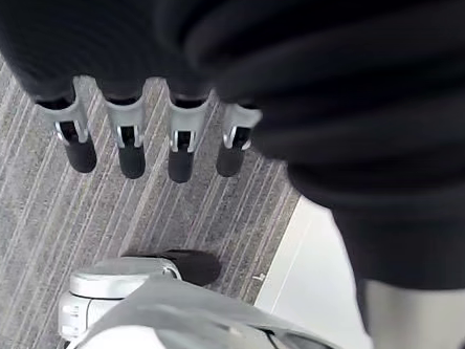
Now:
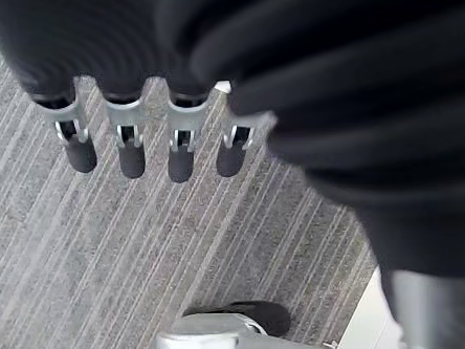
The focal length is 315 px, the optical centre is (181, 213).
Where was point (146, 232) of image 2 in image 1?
[76, 182]
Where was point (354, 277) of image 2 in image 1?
[278, 212]
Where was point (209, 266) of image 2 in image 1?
[143, 213]
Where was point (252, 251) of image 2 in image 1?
[184, 194]
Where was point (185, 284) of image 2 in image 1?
[121, 232]
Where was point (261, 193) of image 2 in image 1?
hidden
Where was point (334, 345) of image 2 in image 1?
[262, 277]
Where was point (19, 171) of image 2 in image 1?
out of view
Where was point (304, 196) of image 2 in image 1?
hidden
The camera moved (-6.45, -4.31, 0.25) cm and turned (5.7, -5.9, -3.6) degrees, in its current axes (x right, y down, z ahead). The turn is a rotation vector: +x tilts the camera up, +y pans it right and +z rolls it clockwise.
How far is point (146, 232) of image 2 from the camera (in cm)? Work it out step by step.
Same point in image 1: (76, 182)
Lens distortion: small
With the camera's turn undone = (76, 182) rotated by (-5.7, 5.9, 3.6) degrees = (113, 209)
Shift in x = 113 − 146 = -33 px
Pixels from centre = 113 − 181 = -68 px
Depth = (focal length × move right − pixels from centre × move ahead) / shift = (315 × (-6.45) − (-68) × 0.25) / (-33) = (-2031.75 − (-17)) / (-33) = -2014.75 / (-33) = 61.1 cm
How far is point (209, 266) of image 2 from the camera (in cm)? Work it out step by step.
Same point in image 1: (143, 213)
Lens distortion: small
With the camera's turn undone = (143, 213) rotated by (-5.7, 5.9, 3.6) degrees = (175, 243)
Shift in x = 175 − 209 = -34 px
Pixels from centre = 175 − 181 = -6 px
Depth = (focal length × move right − pixels from centre × move ahead) / shift = (315 × (-6.45) − (-6) × 0.25) / (-34) = (-2031.75 − (-1.5)) / (-34) = -2030.25 / (-34) = 59.7 cm
